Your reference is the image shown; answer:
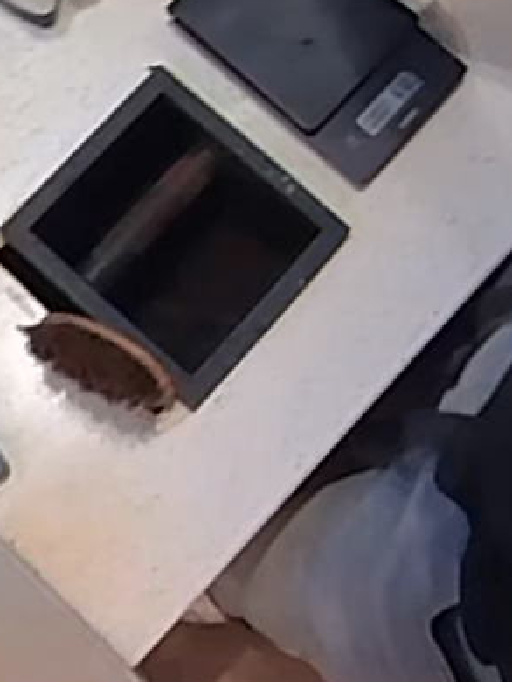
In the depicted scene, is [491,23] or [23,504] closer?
[23,504]

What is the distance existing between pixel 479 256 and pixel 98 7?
12.62 inches

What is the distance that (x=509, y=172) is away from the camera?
757 mm

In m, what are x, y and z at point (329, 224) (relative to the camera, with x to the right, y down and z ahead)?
(0.049, -0.079, 0.729)

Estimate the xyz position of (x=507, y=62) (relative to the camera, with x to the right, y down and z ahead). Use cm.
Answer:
(17.8, -19.9, 76.4)

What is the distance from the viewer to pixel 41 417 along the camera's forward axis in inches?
27.72

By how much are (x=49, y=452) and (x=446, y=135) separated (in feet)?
1.14

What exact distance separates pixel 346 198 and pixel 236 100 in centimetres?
10.3

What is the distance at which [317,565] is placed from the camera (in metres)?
0.73

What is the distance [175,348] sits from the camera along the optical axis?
853 millimetres

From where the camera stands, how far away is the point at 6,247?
714 millimetres

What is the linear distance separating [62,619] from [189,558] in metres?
0.09

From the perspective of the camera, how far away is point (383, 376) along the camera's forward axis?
0.74 meters

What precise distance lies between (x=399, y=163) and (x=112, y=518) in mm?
310

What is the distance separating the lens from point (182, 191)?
0.74 metres

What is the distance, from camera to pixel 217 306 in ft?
2.78

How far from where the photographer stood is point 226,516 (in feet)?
2.31

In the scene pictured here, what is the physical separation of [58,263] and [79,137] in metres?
0.09

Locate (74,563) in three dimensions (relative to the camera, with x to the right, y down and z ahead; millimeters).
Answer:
(-117, 142, 692)
